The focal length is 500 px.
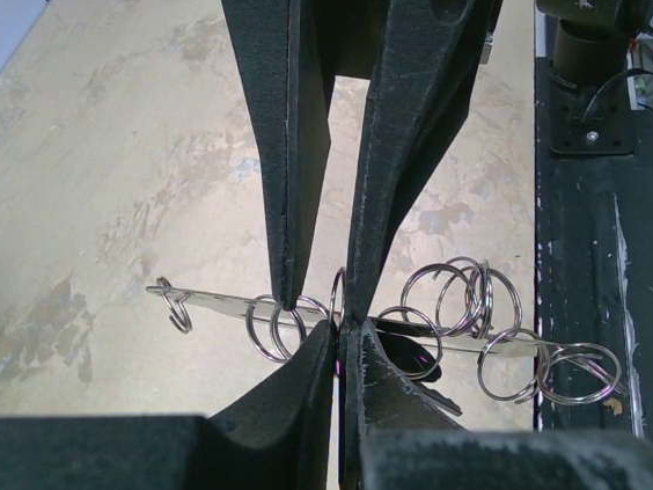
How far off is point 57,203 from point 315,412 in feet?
1.849

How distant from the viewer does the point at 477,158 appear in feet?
1.471

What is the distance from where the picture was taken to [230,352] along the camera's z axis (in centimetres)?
41.9

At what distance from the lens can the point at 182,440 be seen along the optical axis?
34mm

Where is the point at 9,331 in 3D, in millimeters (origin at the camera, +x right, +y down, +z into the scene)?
(-296, 82, 494)

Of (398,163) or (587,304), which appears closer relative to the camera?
(398,163)

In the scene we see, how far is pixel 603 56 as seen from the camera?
39.5 centimetres

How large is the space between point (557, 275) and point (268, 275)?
0.243 metres

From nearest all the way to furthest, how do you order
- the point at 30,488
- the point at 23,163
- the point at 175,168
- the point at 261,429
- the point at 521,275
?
the point at 30,488 < the point at 261,429 < the point at 521,275 < the point at 175,168 < the point at 23,163

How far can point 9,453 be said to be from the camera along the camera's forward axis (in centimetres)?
3.4

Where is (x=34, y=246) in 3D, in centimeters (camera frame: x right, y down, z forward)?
(-30.1, 0.1, 54.1)

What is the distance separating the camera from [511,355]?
0.357 m

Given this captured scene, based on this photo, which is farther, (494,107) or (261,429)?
(494,107)

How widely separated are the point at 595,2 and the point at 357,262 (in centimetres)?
34.7

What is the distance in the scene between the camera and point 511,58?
0.496 m

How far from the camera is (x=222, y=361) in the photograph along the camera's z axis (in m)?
0.417

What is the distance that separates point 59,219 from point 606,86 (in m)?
0.554

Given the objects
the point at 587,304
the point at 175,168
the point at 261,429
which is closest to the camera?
the point at 261,429

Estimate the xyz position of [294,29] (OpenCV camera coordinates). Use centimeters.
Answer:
(-0.6, -4.4, 10.3)

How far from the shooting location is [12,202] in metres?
0.585

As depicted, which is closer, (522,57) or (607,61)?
(607,61)

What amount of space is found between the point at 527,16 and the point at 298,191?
0.518 metres

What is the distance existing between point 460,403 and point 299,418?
0.999 feet
